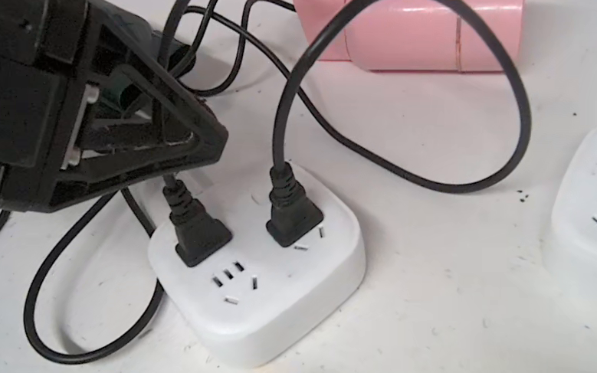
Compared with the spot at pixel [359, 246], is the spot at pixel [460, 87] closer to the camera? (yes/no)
No.

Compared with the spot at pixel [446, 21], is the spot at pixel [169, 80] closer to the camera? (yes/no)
Yes.

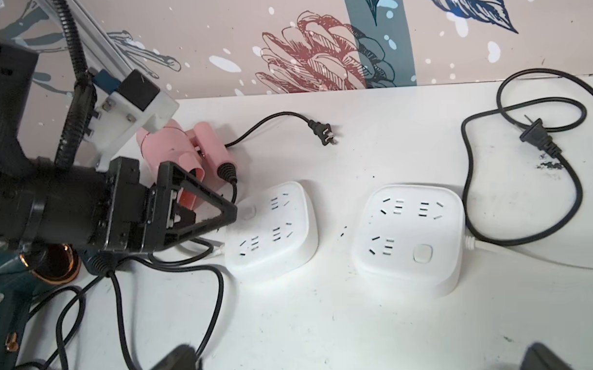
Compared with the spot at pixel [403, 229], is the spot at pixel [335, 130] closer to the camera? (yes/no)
No.

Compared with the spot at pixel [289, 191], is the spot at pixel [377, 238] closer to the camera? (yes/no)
Yes.

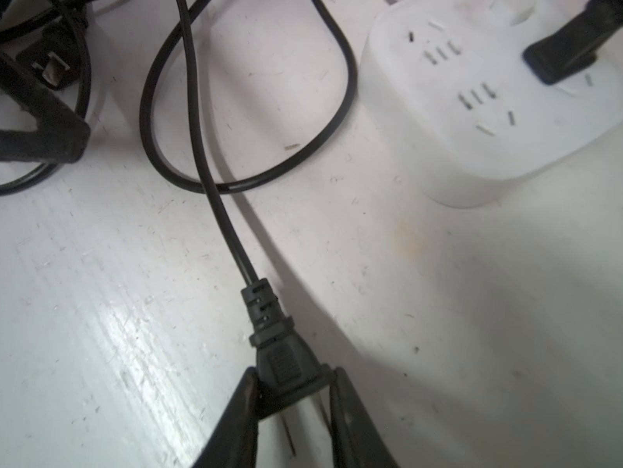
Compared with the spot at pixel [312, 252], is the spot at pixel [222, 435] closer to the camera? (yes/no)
Yes.

